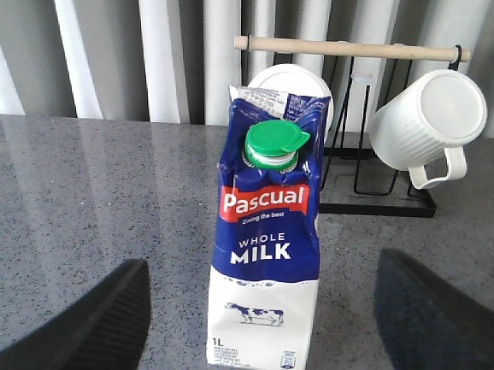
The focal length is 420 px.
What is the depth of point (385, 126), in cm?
43.2
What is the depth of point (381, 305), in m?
0.106
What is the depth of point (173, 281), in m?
0.380
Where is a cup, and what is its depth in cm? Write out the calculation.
Position in the image: (438, 115)
Edges: (391, 166), (482, 95)
Size in the image = √((482 − 391)² + (166 − 95)²) = 115 px
Actual size ≈ 11.3 cm
Depth = focal length × actual size / size in the image = 420 × 11.3 / 115 = 41.3 cm
